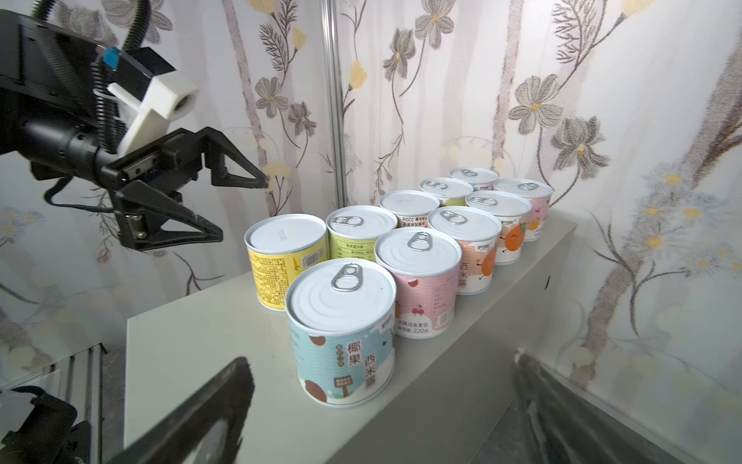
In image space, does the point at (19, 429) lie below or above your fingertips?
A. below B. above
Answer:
A
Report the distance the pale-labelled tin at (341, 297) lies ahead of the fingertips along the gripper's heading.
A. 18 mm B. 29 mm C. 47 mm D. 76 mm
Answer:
D
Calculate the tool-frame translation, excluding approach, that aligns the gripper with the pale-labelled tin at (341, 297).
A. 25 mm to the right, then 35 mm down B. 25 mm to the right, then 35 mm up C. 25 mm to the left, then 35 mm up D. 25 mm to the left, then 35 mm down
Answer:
D
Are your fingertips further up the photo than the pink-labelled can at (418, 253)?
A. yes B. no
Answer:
B
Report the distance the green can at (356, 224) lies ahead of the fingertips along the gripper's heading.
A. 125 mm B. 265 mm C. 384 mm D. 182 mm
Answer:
D
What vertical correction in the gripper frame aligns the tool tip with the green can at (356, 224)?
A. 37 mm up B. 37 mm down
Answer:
B
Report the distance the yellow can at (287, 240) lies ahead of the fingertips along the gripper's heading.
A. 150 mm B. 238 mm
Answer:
A
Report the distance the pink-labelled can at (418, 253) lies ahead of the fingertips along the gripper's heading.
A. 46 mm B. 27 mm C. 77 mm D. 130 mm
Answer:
D
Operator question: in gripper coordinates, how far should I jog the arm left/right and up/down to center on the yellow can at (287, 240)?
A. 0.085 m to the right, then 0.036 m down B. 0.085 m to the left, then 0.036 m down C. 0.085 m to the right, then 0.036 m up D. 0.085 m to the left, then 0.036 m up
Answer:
B
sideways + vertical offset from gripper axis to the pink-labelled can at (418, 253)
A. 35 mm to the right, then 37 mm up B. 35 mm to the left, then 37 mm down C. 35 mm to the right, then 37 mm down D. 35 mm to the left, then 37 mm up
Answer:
C
